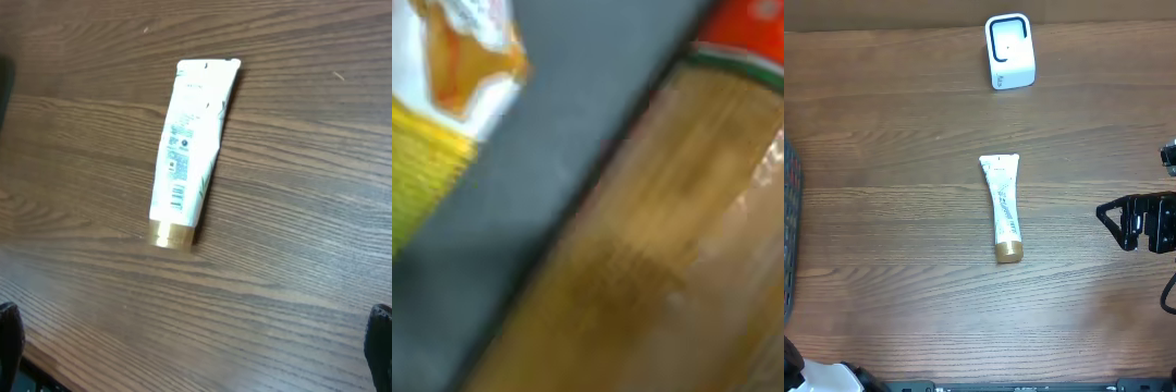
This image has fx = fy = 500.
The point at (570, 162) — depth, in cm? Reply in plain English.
The point at (570, 162) sits about 13.1 cm away.

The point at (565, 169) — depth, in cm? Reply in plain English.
The point at (565, 169) sits about 13.1 cm away.

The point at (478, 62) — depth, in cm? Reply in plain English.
The point at (478, 62) sits about 9.3 cm away.

